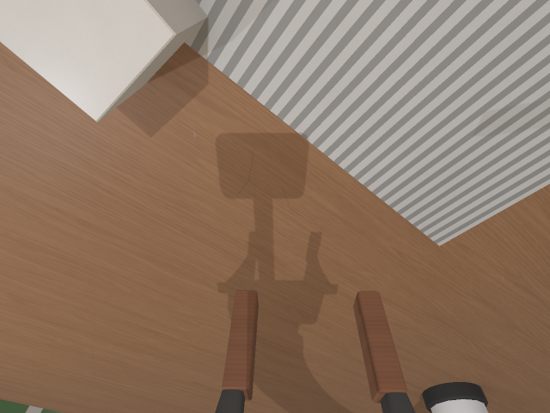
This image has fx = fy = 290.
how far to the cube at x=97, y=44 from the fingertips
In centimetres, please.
13.1
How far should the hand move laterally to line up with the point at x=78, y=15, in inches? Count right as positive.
-3.4
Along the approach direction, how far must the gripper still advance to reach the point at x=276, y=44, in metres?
0.109
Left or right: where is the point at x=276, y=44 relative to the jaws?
left
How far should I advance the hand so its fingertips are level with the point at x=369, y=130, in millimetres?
107
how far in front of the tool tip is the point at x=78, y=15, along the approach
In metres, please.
0.054
